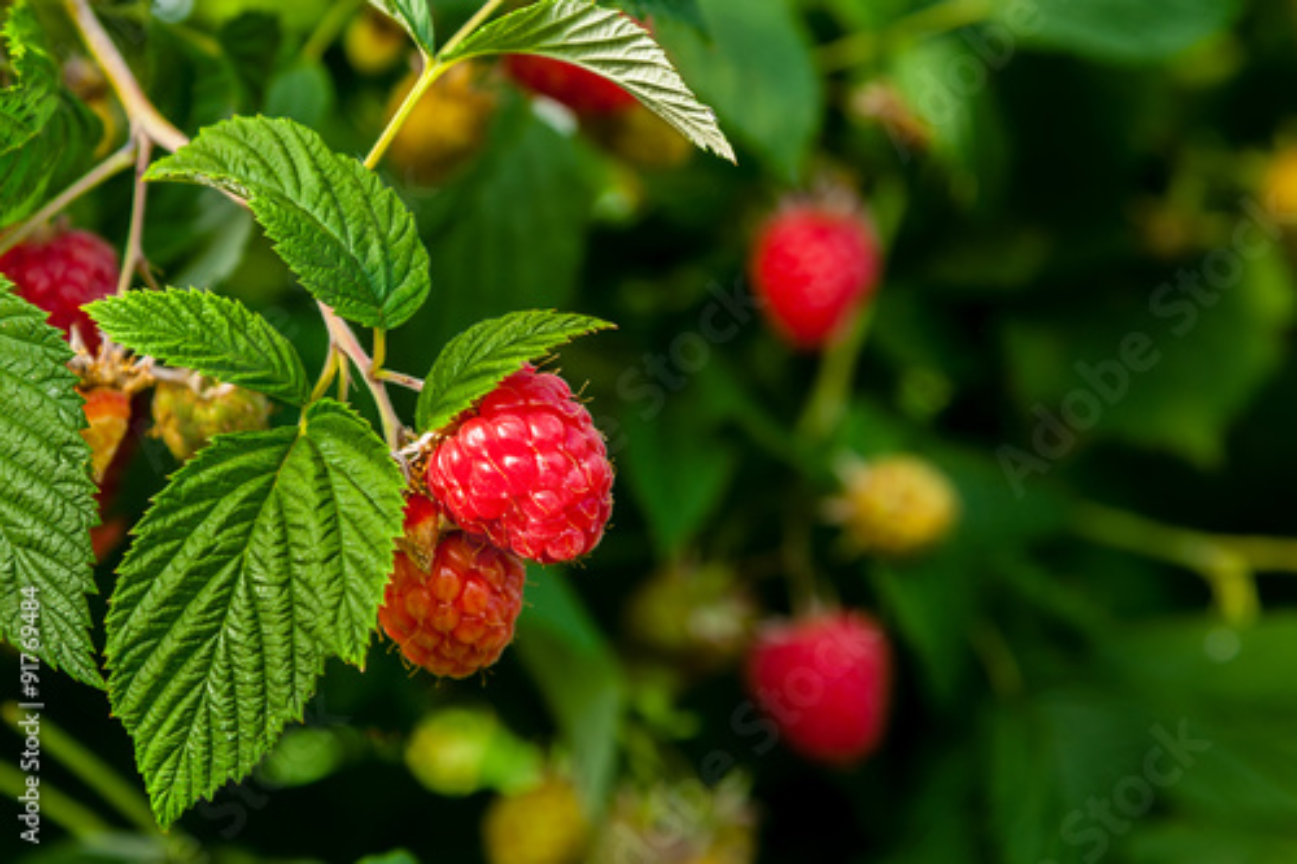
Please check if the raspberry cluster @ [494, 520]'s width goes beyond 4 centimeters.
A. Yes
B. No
B
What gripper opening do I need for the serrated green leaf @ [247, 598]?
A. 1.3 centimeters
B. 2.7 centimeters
B
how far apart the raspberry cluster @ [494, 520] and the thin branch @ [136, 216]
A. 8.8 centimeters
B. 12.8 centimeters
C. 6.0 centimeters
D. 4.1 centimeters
C
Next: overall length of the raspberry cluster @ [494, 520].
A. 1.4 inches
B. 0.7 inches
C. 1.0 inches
A
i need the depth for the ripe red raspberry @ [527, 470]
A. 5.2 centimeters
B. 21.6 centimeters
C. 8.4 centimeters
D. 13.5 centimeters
B
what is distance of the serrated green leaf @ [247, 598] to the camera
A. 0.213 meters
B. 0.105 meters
A
